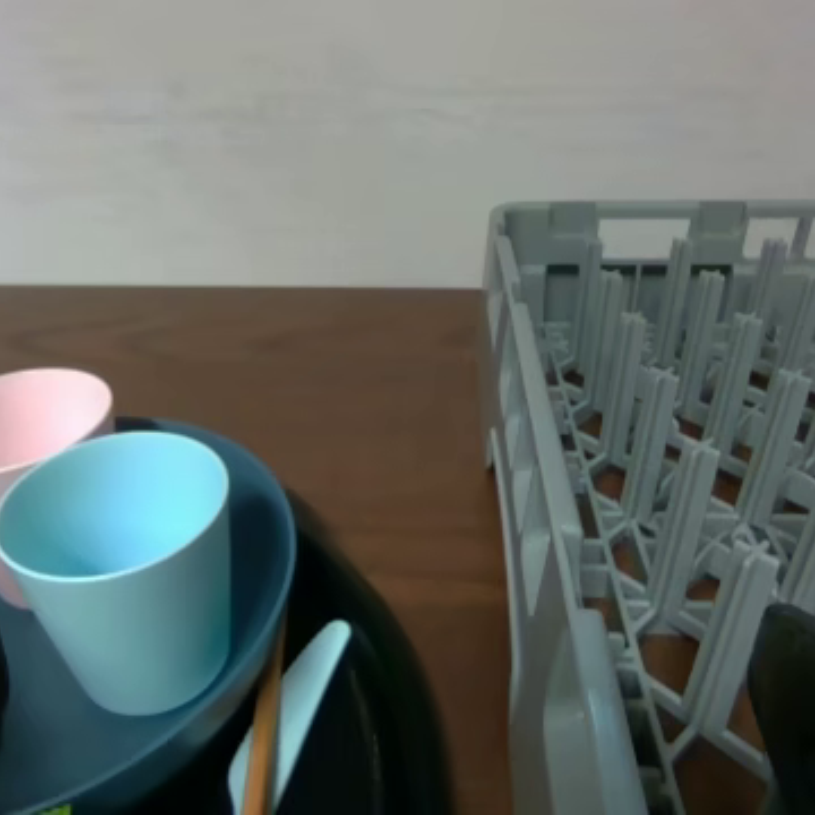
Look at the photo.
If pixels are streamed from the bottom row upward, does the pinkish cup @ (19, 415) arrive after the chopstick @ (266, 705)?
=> Yes
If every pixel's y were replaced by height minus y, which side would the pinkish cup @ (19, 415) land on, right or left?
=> Left
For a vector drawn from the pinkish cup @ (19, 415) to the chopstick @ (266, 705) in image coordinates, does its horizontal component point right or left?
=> Right
